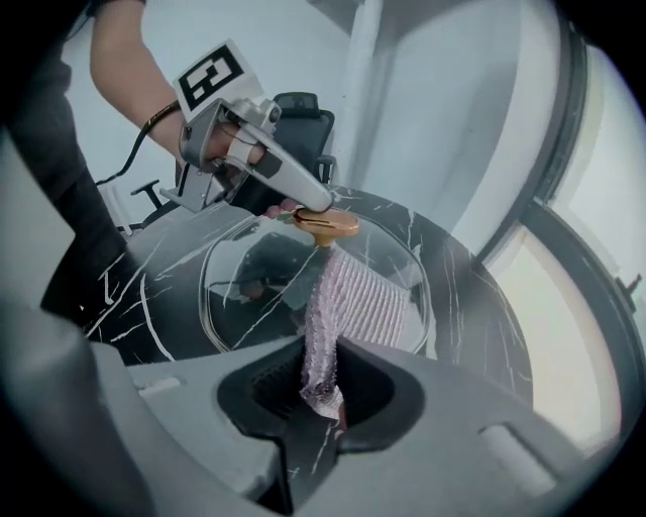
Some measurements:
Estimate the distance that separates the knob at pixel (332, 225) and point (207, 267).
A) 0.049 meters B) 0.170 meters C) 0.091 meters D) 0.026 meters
B)
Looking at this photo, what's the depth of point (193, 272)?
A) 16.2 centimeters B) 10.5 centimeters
A)
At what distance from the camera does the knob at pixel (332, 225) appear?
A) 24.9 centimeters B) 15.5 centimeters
B)
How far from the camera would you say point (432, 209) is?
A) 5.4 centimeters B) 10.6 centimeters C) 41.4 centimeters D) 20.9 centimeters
C)
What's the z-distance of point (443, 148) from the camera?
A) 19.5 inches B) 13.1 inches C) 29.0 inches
B)
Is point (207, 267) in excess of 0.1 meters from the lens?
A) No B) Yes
B)
